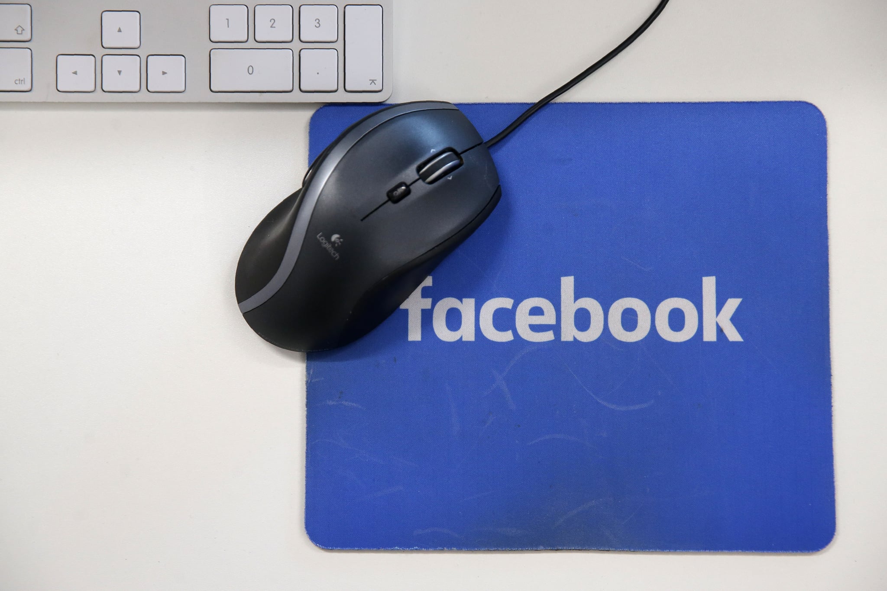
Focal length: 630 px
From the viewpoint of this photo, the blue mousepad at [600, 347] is 10.7in away.
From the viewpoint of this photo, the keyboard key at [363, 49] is 10.6in away.
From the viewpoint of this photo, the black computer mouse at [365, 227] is 9.4in away.
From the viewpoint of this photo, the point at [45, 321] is 11.0in away.
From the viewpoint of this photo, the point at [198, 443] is 10.8in away.
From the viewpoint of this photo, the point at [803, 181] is 10.8in away.
